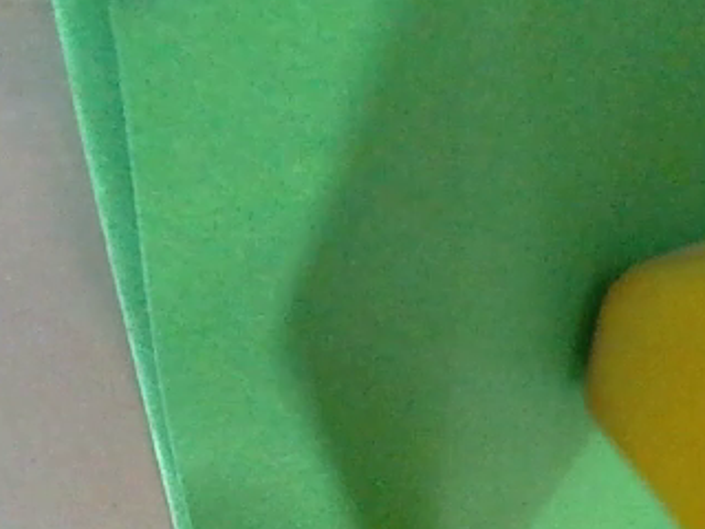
Tell me the distance from the viewpoint to the spot at (289, 49). Measure in cm.

6.2 cm.

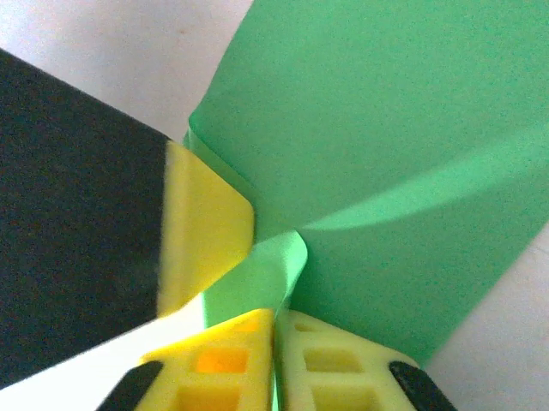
Tell me the distance from the viewpoint to the spot at (97, 357). Measure in cm.

13.1 cm.

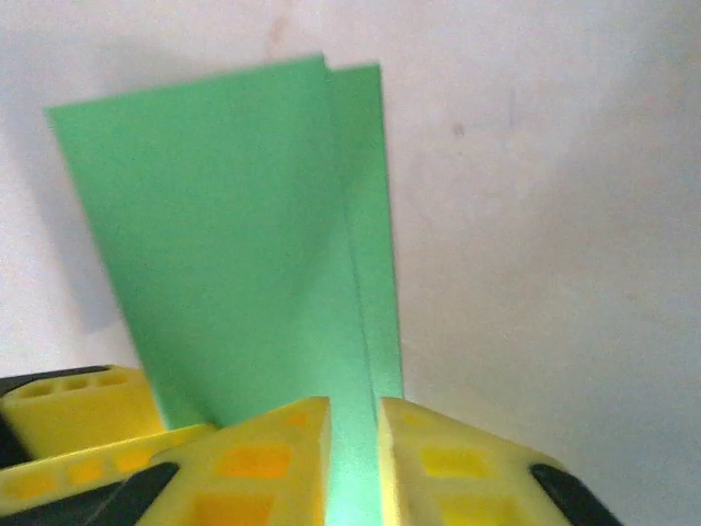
Tell me the distance from the viewpoint to the spot at (226, 468). Measure in cm.

6.9 cm.

